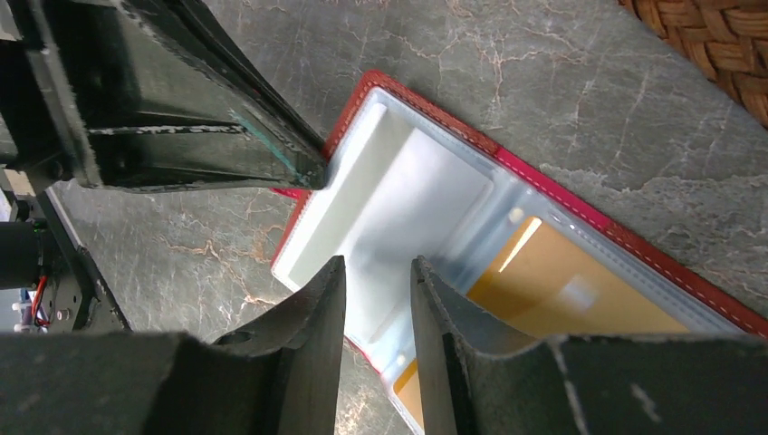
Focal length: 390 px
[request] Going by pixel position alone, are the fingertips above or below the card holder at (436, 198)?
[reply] below
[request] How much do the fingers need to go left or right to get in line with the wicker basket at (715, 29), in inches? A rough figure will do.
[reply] right: 3in
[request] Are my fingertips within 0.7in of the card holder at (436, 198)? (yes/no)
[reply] no
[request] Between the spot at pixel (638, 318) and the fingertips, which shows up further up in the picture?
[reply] the fingertips
